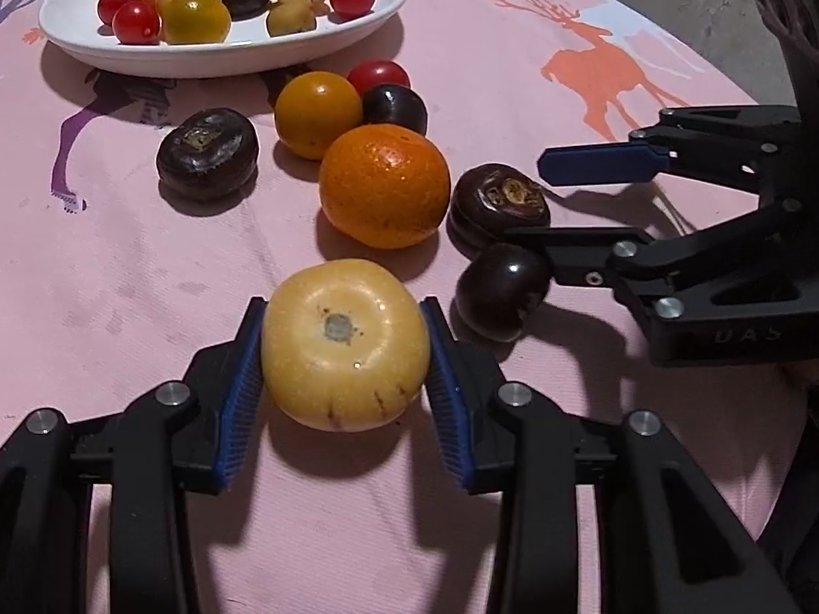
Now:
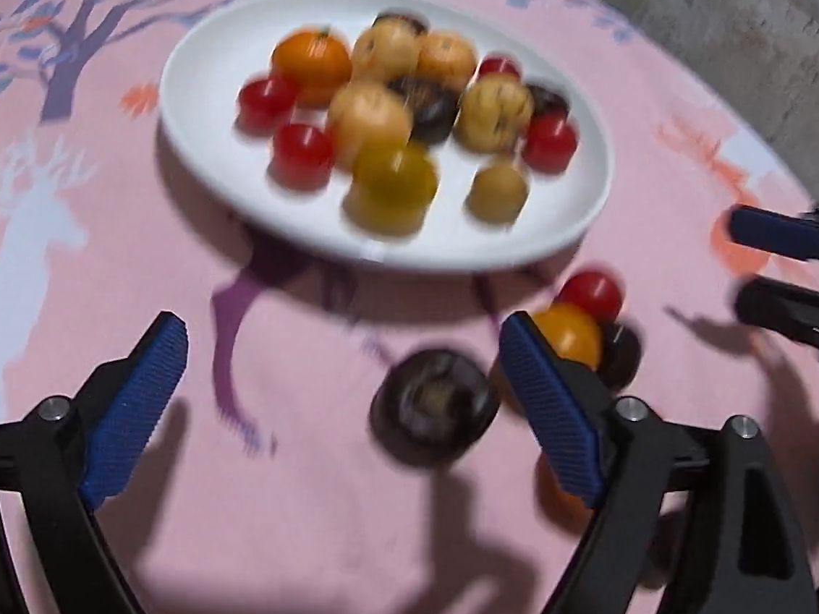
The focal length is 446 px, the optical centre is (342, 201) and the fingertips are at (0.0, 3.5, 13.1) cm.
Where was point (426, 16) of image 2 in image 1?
out of view
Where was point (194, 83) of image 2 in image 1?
[69, 4]
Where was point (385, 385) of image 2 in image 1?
[166, 140]
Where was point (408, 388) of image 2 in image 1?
[181, 134]
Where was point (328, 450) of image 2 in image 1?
[126, 203]
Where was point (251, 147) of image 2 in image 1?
[108, 37]
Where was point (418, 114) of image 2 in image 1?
out of view
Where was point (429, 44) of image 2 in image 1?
out of view
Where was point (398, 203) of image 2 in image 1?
[194, 30]
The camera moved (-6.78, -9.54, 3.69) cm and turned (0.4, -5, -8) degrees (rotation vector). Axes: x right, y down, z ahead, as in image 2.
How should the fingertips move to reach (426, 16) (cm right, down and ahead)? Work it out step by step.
Match in image 1: out of view, so can't triangulate
Estimated depth ~ 32.0 cm
Right of the camera ~ 6.5 cm
Down from the camera ~ -14.3 cm
Offset = (right, down, depth) - fingertips = (6.5, -14.3, 32.0) - (0.0, 3.5, 13.1) = (6.5, -17.8, 18.9) cm
If I closed now, would that point be between the fingertips? no
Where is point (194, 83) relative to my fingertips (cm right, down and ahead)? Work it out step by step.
Match in image 1: (69, 4)
Lens distortion: too large to triangulate
Estimated depth ~ 23.0 cm
Right of the camera ~ -8.1 cm
Down from the camera ~ -6.5 cm
Offset = (right, down, depth) - fingertips = (-8.1, -6.5, 23.0) - (0.0, 3.5, 13.1) = (-8.1, -10.0, 9.9) cm
If I closed now, would that point be between the fingertips? no
